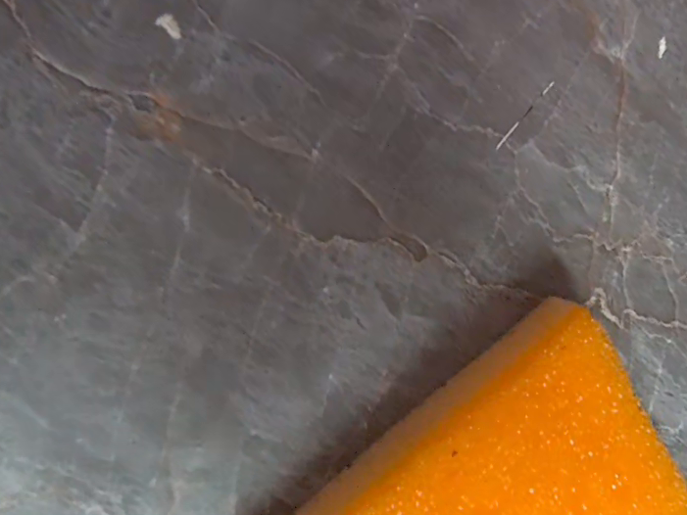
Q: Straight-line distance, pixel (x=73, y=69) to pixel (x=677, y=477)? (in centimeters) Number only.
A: 17.6
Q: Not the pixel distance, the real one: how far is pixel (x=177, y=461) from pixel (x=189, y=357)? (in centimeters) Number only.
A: 2.3
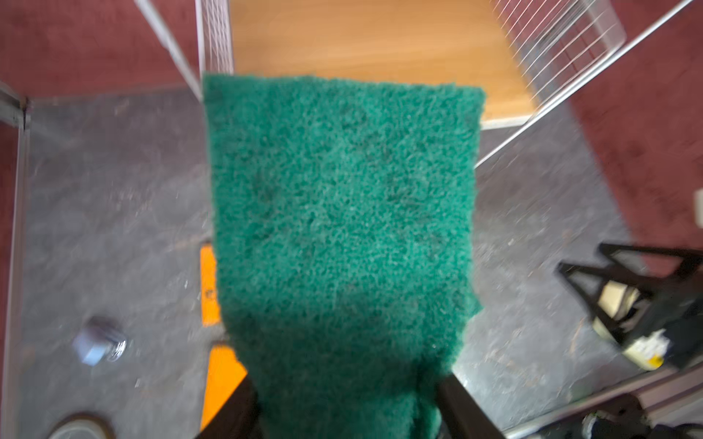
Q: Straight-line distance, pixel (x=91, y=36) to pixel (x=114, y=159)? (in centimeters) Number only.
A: 18.6
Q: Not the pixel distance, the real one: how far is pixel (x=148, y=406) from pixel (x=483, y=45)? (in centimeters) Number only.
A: 62.9
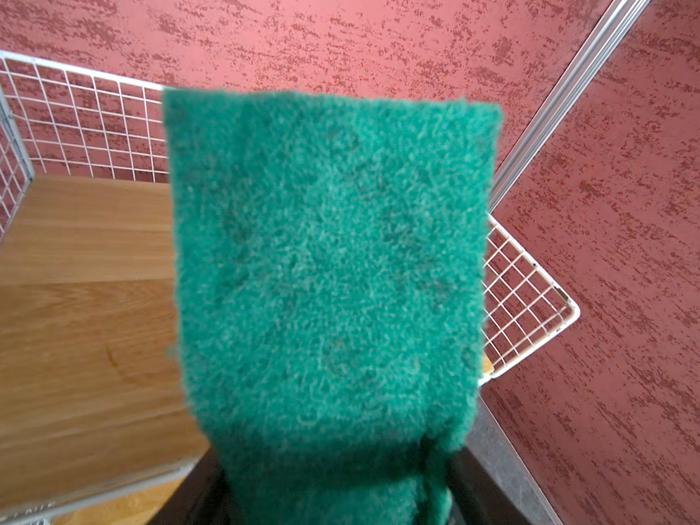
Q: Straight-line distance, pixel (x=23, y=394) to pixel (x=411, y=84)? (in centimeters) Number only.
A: 47.2
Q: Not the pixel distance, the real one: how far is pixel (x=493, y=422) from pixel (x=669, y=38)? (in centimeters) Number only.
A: 70.7
